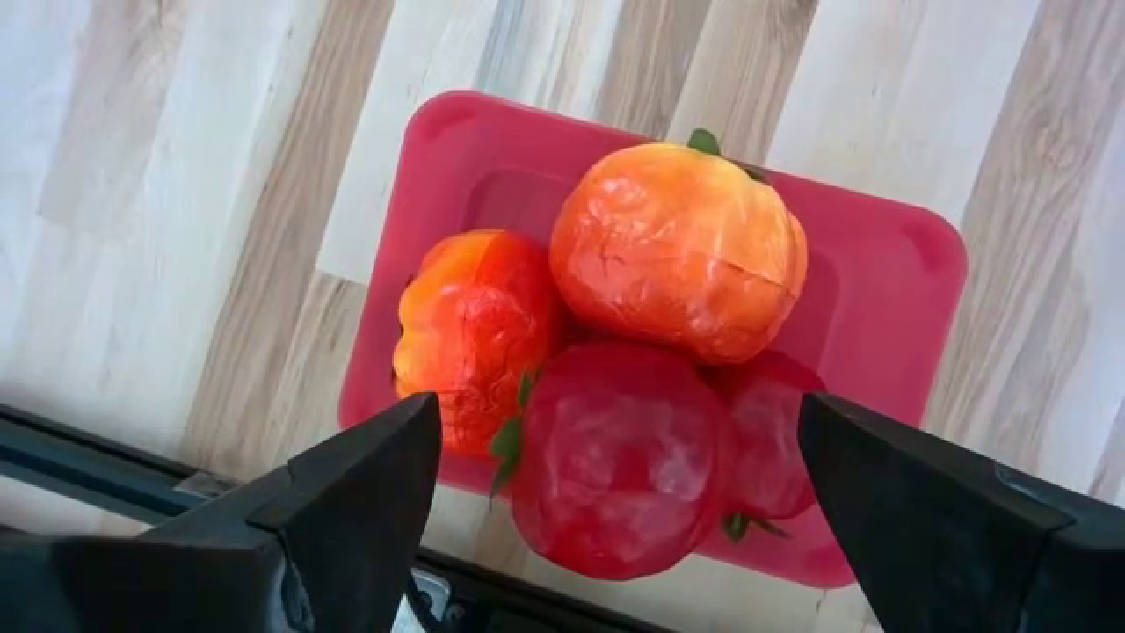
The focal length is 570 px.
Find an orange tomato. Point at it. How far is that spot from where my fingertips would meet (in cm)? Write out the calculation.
Where the fingertips would meet: at (621, 422), depth ≈ 11.0 cm
Orange tomato: at (679, 252), depth ≈ 15.5 cm
Forward = object depth − fingertip depth = 15.5 − 11.0 = 4.5 cm
Right of the fingertips ≈ 2.0 cm
Down from the fingertips ≈ -3.8 cm
Distance = √(forward² + right² + down²) = √(4.5² + 2.0² + (-3.8)²) = 6.2 cm
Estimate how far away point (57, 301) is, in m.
0.26
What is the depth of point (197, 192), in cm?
25.7
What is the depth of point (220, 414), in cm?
26.3
